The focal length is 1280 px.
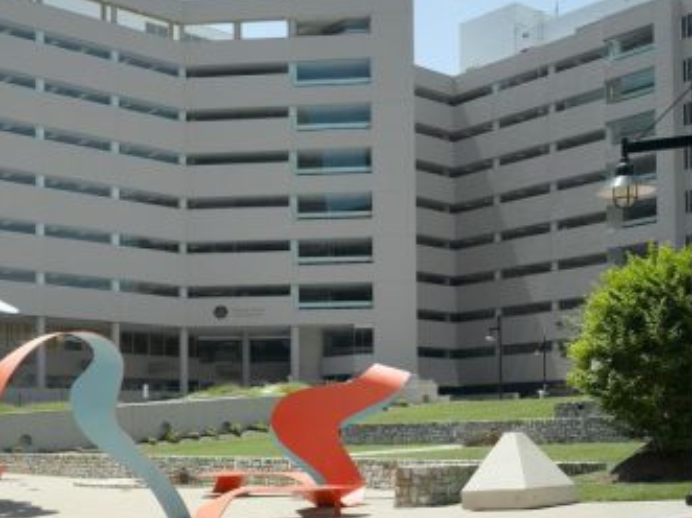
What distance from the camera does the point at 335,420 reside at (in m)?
22.3

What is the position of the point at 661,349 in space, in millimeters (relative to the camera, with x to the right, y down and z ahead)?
(5840, 1675, 23588)

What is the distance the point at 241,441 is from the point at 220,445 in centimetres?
187

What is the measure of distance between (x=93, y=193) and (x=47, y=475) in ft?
138

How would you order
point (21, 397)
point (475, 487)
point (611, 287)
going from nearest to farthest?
point (475, 487) → point (611, 287) → point (21, 397)

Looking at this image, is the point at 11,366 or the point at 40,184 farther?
the point at 40,184

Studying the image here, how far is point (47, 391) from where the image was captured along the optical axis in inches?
2872

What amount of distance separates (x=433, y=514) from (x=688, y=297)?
746 centimetres

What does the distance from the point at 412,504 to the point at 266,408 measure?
118ft

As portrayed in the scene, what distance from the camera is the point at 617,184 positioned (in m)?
17.2

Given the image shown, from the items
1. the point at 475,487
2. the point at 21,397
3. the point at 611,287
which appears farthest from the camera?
the point at 21,397

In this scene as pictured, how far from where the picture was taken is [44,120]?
76.6 meters

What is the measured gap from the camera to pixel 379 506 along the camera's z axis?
22026 millimetres

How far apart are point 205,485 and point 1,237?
45948 millimetres

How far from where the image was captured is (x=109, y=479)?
3612cm

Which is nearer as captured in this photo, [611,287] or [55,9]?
[611,287]

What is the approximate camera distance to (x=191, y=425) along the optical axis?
5396 centimetres

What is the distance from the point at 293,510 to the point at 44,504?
6.29 m

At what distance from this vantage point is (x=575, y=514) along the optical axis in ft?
57.0

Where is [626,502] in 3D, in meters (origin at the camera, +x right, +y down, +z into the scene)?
(4.11, 3.56, 18.86)

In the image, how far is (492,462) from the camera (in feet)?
63.6

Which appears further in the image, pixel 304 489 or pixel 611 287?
pixel 611 287

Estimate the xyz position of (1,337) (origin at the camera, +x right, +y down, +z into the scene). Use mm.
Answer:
(-20889, 4691, 78952)
